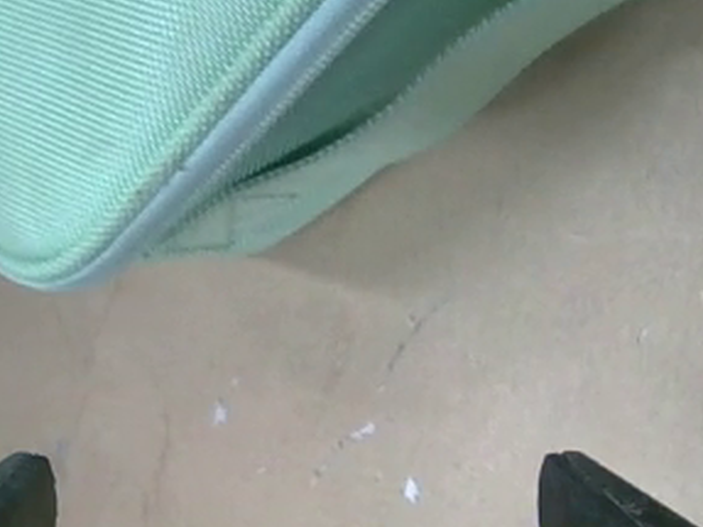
How far is the surface at (177, 288) from where the picture was taken? A rough figure will do.
Answer: Approx. 341mm.
Range to the surface at (113, 415)? A rough figure will do.
Answer: Approx. 363mm.
In the actual world, the surface at (3, 339) is how far from the surface at (192, 37)? A rough figure will do.
Answer: Approx. 233mm.
I'm trying to figure out how much farther back the surface at (3, 339) is than the surface at (192, 37). Any idea? A rough figure will do.
Answer: Approx. 198mm.
Check which of the surface at (559, 133) and the surface at (238, 153) is farther from the camera.
Answer: The surface at (559, 133).
Work out how far the surface at (1, 91) is from the camera's viewpoint. A rough figure will do.
Answer: Approx. 232mm.
Distance, the surface at (113, 415) to the surface at (559, 133)? A rough figure will do.
Answer: Approx. 185mm.
